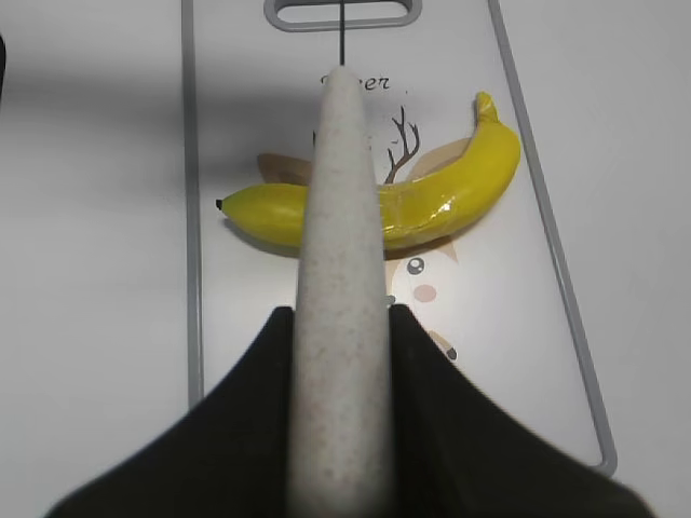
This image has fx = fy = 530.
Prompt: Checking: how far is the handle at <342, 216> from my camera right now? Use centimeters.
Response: 11.2 centimeters

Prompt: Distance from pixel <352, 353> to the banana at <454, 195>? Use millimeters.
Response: 211 millimeters

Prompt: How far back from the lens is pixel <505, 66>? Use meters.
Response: 0.357 meters

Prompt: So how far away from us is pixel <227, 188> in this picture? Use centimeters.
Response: 32.5 centimeters

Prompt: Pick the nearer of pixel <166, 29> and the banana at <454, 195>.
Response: The banana at <454, 195>

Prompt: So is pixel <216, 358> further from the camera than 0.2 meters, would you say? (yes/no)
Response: Yes

